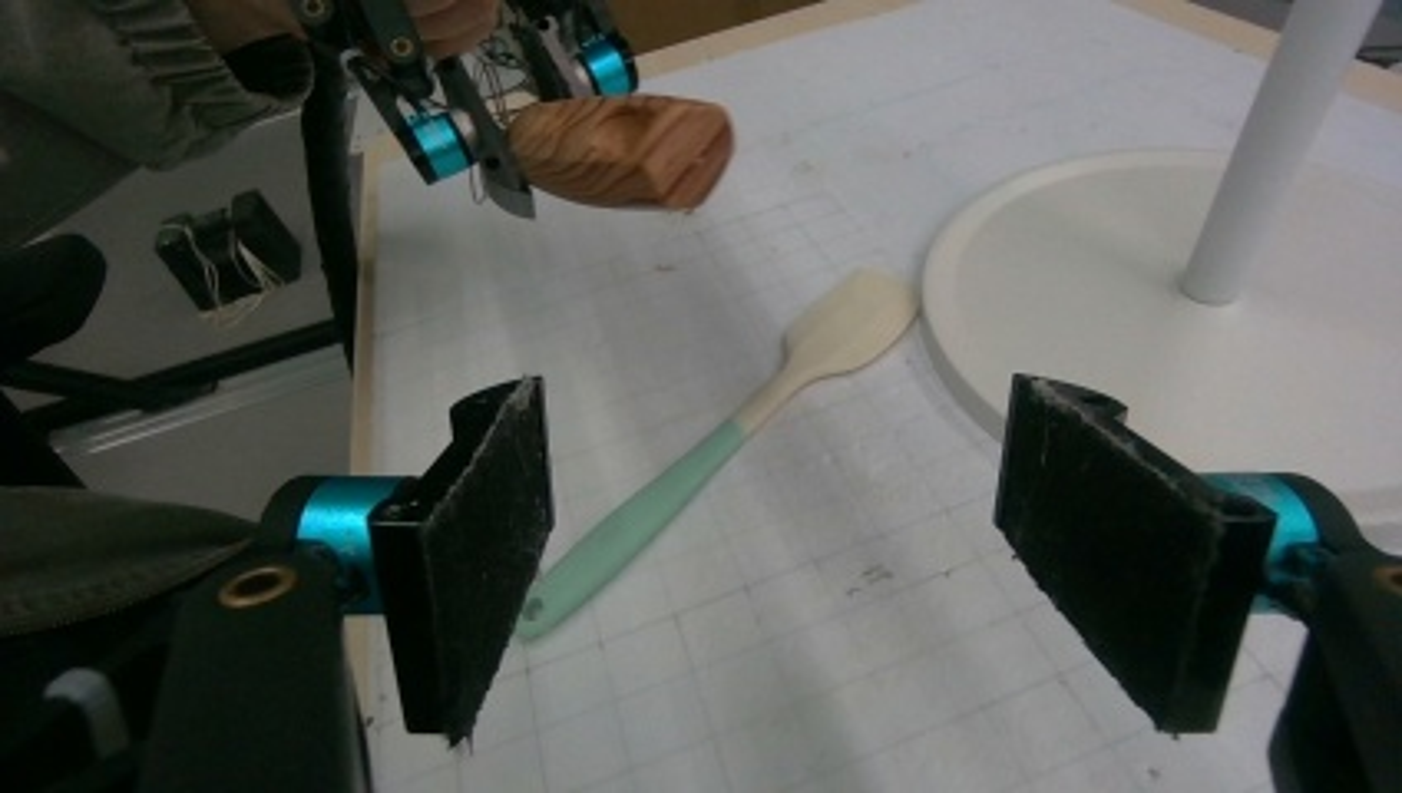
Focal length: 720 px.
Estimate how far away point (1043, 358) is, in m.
0.257
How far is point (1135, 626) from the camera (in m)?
0.076
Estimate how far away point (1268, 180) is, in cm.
22.6
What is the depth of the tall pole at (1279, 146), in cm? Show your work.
Real span ≈ 1.8 cm
Endpoints: (1245, 129), (1301, 157)
Span in the image = √((1301 − 1245)² + (157 − 129)²) = 63 px
Depth = focal length × real span ÷ span in the image = 720 × 1.8 ÷ 63 = 20.6 cm
